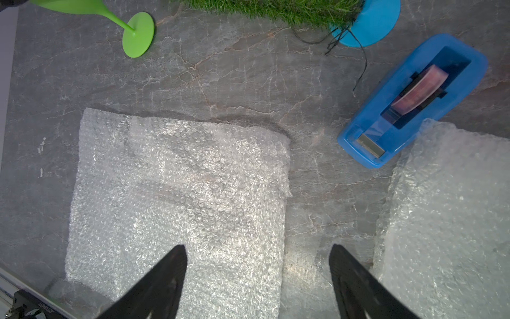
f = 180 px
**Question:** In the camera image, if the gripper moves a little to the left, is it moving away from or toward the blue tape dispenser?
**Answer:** Away from

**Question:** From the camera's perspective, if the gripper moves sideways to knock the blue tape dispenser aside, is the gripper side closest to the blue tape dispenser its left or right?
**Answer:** Right

